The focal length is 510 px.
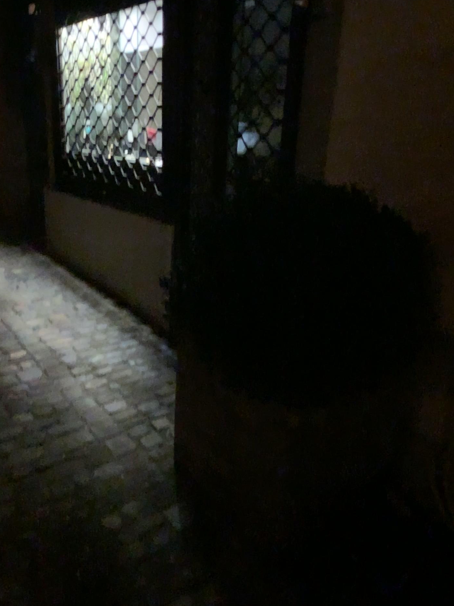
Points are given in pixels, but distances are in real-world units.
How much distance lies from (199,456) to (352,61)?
1519 millimetres

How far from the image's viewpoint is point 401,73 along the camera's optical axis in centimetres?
171

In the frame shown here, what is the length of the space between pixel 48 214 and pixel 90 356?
6.92ft

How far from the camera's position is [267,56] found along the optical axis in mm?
2168

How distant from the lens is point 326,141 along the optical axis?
6.64 ft

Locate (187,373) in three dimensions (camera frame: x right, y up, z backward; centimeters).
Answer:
(-13, -23, -171)

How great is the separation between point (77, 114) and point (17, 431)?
2.44 meters

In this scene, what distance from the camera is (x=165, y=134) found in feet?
9.18

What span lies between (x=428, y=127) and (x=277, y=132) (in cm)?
67

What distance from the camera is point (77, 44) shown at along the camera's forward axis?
3501 millimetres

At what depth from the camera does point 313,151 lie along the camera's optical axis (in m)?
2.07

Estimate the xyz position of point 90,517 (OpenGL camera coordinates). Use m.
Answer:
(-0.46, -0.71, -1.72)

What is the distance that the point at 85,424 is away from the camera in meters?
2.18

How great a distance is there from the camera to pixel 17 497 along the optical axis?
1771 millimetres

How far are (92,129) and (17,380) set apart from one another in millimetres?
1919

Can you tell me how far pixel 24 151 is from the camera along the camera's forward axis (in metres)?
4.22

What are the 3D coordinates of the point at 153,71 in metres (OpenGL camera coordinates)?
(-0.40, 1.27, -2.80)

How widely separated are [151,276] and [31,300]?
83 centimetres
